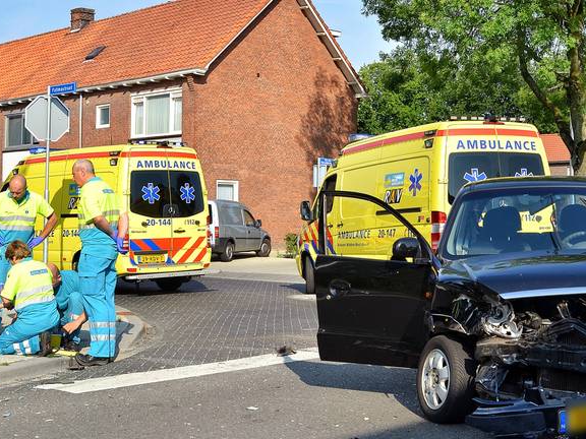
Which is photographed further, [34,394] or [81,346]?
[81,346]

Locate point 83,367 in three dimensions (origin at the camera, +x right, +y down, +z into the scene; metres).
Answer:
(-2.02, 1.43, 8.62)

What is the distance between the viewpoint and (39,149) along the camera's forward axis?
1823cm

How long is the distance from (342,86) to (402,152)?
24.8 meters

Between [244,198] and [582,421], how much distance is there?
2840cm

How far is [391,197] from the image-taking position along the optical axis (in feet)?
43.0

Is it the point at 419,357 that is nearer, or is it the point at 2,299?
the point at 419,357

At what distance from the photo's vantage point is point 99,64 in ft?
118

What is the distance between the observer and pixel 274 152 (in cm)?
3424

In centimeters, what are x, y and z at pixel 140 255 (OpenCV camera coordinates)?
(-270, 64, 1580)

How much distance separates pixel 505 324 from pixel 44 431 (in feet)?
10.4

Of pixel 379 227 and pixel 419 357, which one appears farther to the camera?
pixel 379 227

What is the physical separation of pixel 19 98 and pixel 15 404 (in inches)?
1280

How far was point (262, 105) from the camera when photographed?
33912 mm

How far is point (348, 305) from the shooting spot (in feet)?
22.5

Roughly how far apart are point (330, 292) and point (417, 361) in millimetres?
989

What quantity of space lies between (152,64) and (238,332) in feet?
77.0

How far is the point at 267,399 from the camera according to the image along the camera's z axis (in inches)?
277

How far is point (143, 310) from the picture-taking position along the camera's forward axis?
45.6ft

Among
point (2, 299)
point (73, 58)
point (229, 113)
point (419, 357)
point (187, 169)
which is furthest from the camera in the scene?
point (73, 58)

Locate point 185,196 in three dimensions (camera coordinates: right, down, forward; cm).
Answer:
(-199, -42, 1648)

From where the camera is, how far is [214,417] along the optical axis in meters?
6.44

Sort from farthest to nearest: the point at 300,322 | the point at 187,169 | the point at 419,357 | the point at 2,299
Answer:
the point at 187,169 > the point at 300,322 > the point at 2,299 > the point at 419,357
